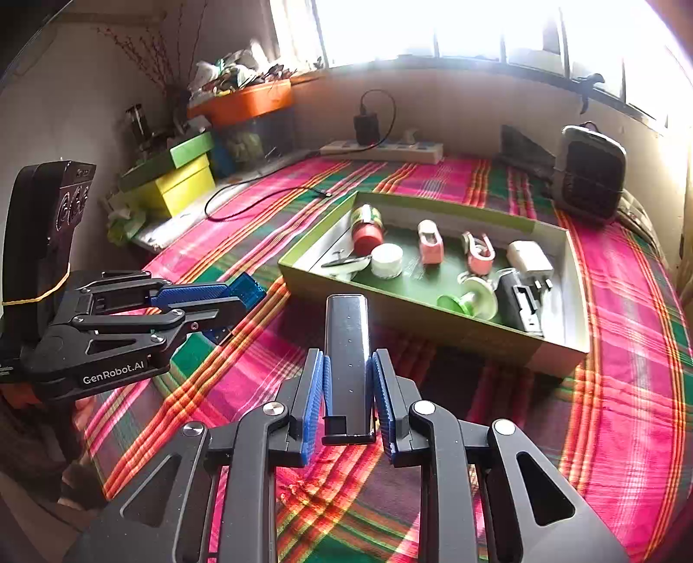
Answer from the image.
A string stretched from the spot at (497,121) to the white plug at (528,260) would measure 40 cm.
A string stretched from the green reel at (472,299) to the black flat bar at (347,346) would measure 10 cm.
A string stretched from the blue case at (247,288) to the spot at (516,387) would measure 19 cm.
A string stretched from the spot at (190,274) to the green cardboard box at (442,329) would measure 29 cm.
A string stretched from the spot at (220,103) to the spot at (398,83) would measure 41 cm.
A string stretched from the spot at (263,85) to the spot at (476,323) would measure 64 cm.
